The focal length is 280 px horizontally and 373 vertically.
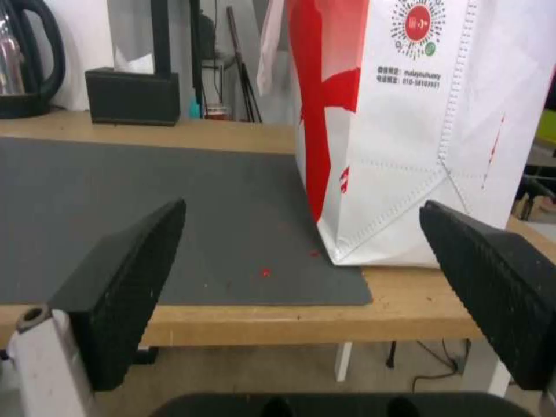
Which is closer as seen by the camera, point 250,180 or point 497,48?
point 497,48

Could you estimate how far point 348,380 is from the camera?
1164 millimetres

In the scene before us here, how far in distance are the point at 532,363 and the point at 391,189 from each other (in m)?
0.227

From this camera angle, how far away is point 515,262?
7.9 centimetres

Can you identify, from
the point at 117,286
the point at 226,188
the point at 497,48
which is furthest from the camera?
the point at 226,188

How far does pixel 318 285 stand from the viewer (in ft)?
0.972

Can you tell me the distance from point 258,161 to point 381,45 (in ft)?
1.202

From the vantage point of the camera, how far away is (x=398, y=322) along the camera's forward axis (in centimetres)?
27.1

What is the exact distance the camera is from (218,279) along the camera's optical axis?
0.957 ft

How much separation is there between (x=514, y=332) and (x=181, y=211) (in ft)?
0.380

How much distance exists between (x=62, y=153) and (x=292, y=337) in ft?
1.685

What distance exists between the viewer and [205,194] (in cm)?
44.6

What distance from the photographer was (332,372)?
119.4 cm

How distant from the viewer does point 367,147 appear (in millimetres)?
281

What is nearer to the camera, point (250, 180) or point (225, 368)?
point (250, 180)

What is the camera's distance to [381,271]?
0.324 m

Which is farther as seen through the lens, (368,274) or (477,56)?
(368,274)

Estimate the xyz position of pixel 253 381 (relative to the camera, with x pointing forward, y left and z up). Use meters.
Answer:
(1.112, 0.100, -0.513)

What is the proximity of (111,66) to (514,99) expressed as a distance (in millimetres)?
902

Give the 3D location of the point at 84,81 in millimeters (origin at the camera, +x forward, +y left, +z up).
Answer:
(798, 558, 273)

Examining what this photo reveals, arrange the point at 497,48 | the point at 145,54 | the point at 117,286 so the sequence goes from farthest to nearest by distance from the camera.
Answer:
the point at 145,54, the point at 497,48, the point at 117,286

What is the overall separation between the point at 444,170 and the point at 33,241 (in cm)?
44.1

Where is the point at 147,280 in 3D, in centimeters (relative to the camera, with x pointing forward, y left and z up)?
(9.0, 4.2, -1.7)
